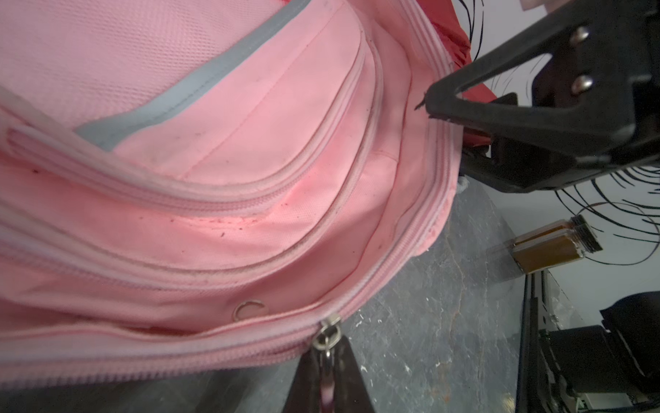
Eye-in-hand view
* **the spot at (516, 375) depth from viewpoint:** 26 cm
* **depth at the spot at (220, 104):** 11 cm
* **larger camera distance the spot at (294, 130) or the spot at (74, 128):** the spot at (294, 130)
* **proximity winner the spot at (253, 388) vs the spot at (109, 114):** the spot at (109, 114)
* **the spot at (273, 70) depth (from camera):** 13 cm
